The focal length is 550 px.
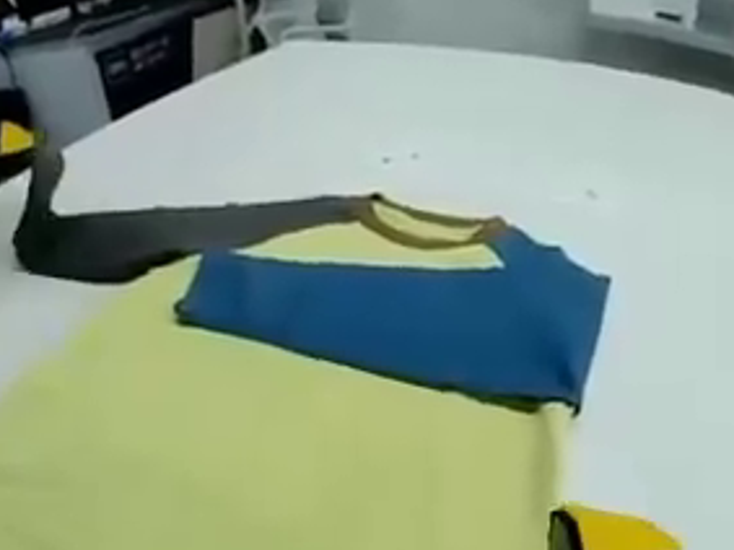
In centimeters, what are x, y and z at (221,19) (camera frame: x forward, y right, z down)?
(242.4, -66.3, -126.7)

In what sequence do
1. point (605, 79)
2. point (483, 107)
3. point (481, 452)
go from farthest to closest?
point (605, 79)
point (483, 107)
point (481, 452)

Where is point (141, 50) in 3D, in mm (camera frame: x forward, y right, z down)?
(2099, -945, -994)

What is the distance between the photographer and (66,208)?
1.790 feet

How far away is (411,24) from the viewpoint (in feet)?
8.568

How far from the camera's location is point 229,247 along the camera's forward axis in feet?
1.507

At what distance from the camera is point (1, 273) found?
44.2 cm

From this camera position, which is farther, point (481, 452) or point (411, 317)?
point (411, 317)

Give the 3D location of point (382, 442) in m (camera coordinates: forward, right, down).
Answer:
(0.300, 0.012, 0.094)

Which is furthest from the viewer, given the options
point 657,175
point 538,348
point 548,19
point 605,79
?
point 548,19

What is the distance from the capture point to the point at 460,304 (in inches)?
15.39

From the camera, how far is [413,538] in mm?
250

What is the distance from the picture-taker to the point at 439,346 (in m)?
0.356

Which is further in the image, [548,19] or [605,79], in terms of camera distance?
[548,19]

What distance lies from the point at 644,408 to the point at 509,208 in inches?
9.94

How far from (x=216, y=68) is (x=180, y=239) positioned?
7.662ft

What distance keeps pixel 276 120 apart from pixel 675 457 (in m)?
0.643

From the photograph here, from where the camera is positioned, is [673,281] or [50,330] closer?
[50,330]

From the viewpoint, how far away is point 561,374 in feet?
1.066

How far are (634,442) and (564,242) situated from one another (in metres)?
0.213

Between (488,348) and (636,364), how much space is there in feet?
0.359

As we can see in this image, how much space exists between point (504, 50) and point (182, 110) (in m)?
2.141

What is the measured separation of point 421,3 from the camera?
2529 mm
